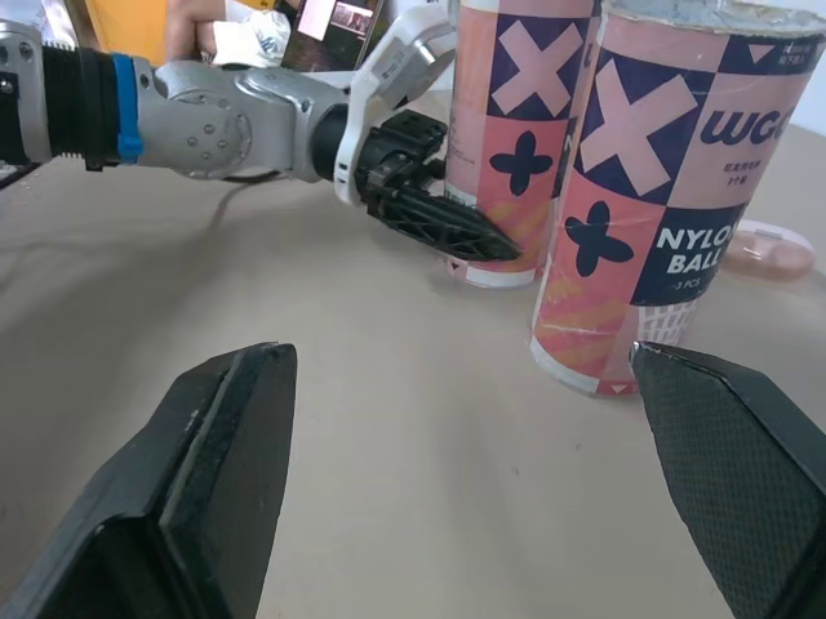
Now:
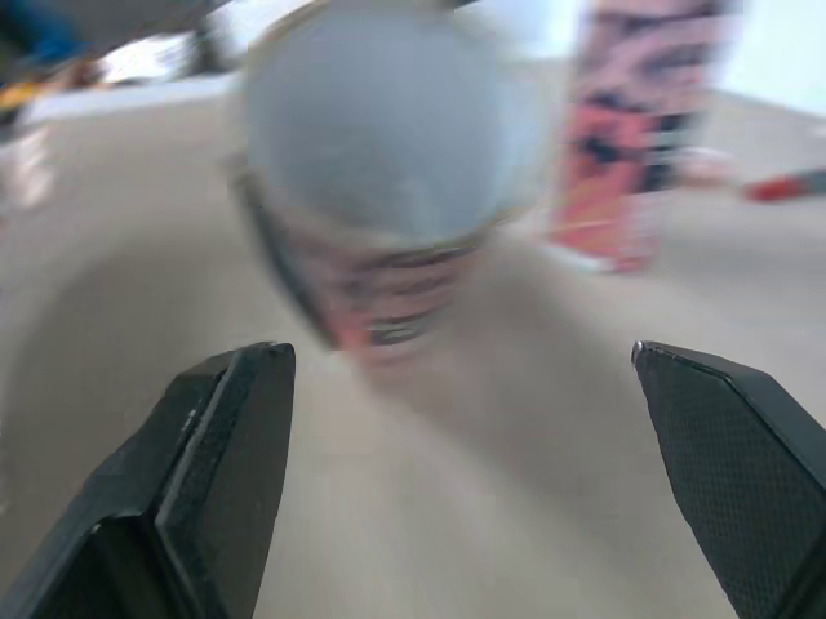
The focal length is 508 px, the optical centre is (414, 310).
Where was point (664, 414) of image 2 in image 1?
on the gripper
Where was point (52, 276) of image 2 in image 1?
out of view
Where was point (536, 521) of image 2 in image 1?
out of view
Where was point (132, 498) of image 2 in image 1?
on the gripper
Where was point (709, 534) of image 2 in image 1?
on the gripper
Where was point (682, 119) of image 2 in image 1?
moved
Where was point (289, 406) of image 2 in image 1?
on the gripper
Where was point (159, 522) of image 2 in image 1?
on the gripper
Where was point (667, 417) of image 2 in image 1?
on the gripper
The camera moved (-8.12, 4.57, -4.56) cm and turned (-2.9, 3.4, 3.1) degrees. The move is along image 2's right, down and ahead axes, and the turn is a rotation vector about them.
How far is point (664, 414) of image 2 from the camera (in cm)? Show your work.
In image 1: it moves with the camera, so can't triangulate
Depth by eye ≈ 9.2 cm
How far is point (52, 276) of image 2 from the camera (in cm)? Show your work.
In image 1: out of view, so can't triangulate
Depth by eye ≈ 24.9 cm
